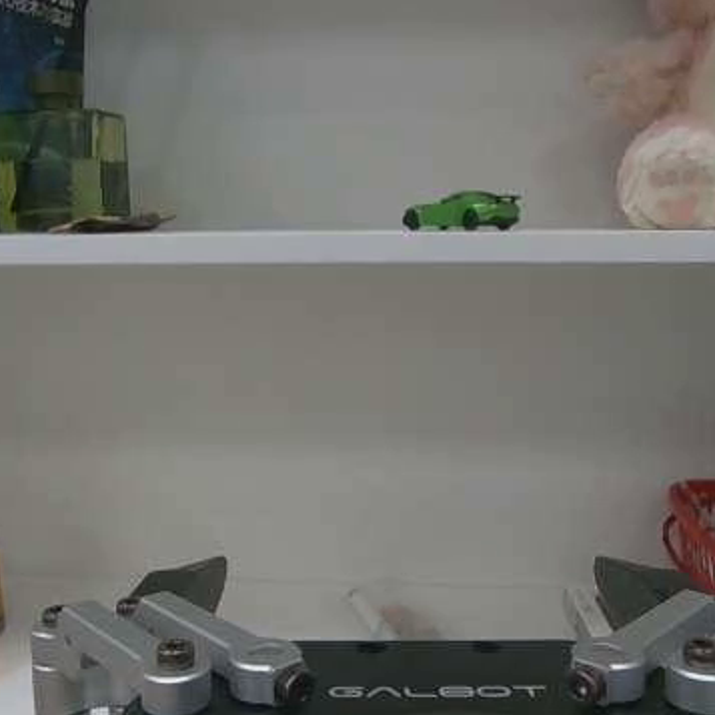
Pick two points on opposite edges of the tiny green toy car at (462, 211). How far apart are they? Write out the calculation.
True size ≈ 7.8 cm
Edges: (405, 211), (521, 211)
Apparent size = 521 - 405 = 116 px
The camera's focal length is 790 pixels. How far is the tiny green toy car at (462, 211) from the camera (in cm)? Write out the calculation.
Distance from the camera = focal length × true size / apparent size = 790 × 7.8 / 116 = 53.1 cm
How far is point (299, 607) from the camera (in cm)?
73.0
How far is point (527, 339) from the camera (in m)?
0.713
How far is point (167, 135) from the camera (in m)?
0.699
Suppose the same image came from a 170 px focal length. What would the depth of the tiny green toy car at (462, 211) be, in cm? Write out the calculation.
Distance from the camera = focal length × true size / apparent size = 170 × 7.8 / 116 = 11.4 cm
